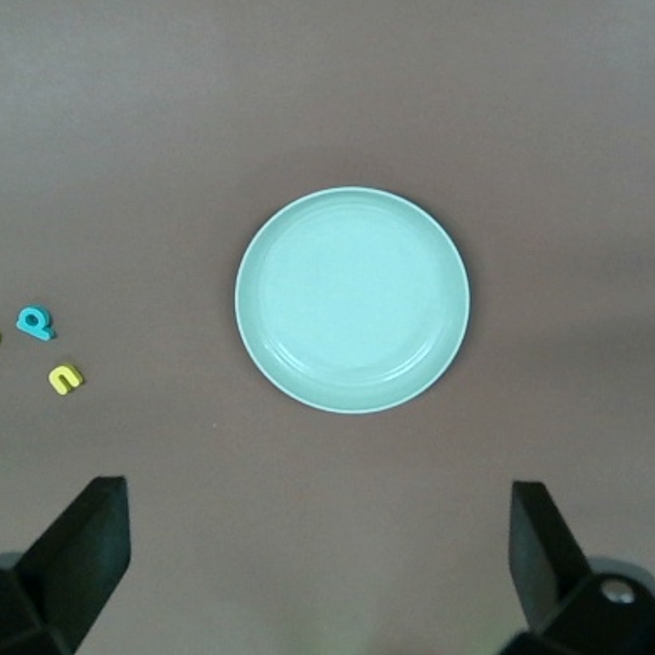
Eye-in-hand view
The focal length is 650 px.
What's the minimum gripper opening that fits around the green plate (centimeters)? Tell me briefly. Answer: My estimate is 19.8 cm.
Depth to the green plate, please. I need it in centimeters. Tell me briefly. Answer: Estimated at 57.0 cm.
